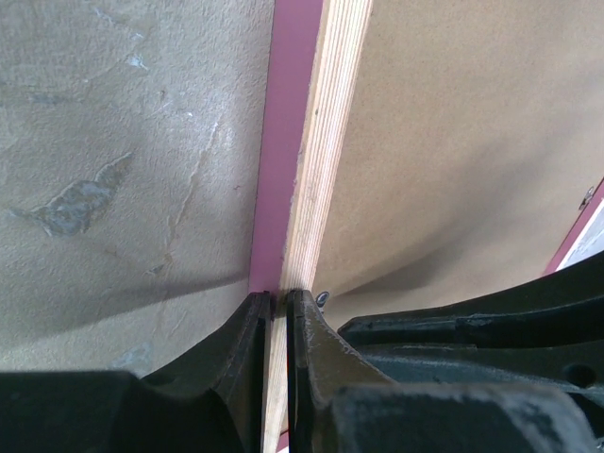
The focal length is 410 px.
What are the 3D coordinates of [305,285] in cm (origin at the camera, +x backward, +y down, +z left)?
(-14.6, 2.1, -0.1)

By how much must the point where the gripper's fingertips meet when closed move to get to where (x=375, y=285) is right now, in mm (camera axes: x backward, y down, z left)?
(-53, 3, -44)

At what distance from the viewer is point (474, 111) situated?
173 mm

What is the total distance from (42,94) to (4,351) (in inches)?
2.97

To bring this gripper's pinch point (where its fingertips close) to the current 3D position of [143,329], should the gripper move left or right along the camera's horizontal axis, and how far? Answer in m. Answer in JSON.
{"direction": "left", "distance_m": 0.048}

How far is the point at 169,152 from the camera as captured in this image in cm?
11.0

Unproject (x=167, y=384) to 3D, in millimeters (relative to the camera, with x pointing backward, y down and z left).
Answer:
(-68, 27, 23)

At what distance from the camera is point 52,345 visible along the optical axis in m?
0.122

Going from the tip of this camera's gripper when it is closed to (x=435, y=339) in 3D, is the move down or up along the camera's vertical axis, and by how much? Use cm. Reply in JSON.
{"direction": "down", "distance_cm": 2.0}

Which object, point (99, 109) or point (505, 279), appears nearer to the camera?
point (99, 109)

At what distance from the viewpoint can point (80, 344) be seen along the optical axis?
0.128 m

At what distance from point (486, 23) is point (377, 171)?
0.067 meters

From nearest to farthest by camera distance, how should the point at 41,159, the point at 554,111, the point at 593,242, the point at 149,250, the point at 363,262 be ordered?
the point at 41,159 < the point at 149,250 < the point at 363,262 < the point at 554,111 < the point at 593,242

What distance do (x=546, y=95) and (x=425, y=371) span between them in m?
0.155

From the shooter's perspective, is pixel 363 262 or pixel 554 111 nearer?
pixel 363 262

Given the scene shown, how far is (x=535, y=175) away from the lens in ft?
0.815

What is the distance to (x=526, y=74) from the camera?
18.3cm

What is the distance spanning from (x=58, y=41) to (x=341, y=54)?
63 millimetres

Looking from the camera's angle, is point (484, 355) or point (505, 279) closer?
point (484, 355)

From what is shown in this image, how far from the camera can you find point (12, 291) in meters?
0.106

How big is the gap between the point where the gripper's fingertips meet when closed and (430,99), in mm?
92

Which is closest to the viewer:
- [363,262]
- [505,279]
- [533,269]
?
[363,262]

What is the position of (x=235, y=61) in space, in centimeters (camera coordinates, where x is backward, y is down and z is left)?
(-10.7, -4.3, 1.8)

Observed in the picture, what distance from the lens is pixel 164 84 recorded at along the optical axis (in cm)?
9.9

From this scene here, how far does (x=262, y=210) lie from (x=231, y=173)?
18 mm

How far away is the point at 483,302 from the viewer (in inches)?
6.40

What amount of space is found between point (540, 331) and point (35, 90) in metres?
0.180
